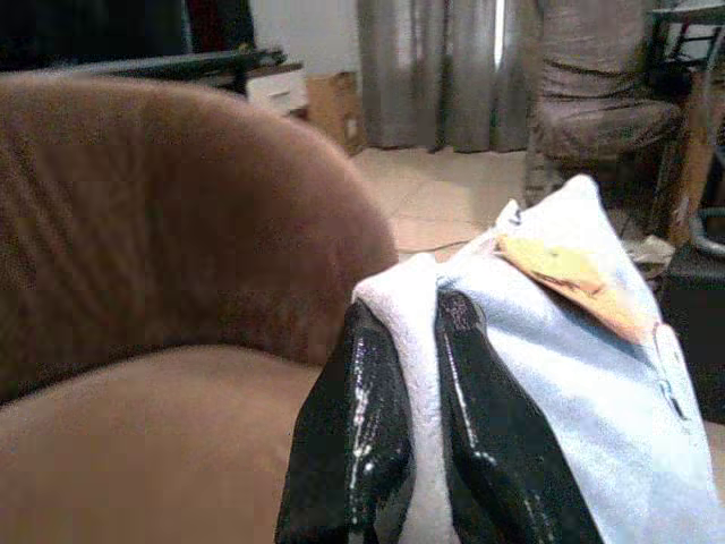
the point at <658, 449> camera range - 108 millimetres
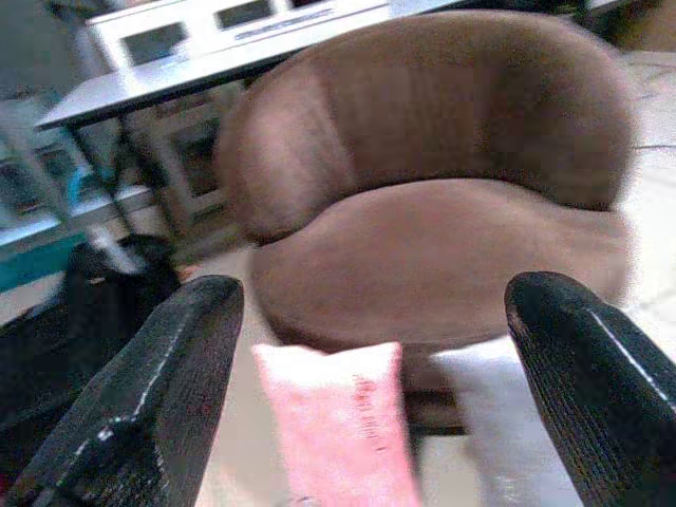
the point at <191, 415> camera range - 70 millimetres
